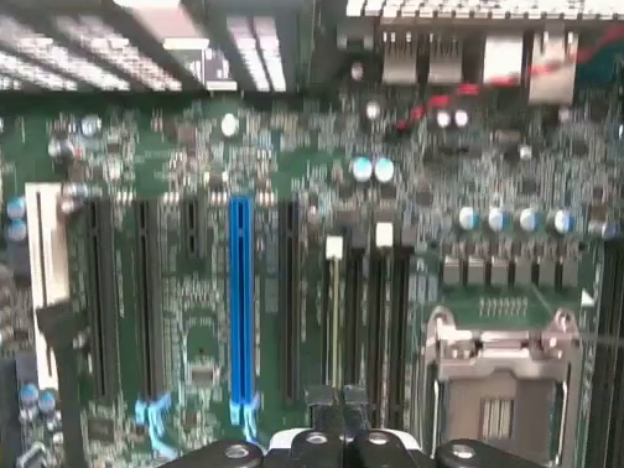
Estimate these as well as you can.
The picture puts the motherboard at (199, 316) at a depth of 217 mm.
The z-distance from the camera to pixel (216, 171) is 210 mm.
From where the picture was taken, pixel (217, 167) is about 210 mm away.
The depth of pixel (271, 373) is 220 mm.
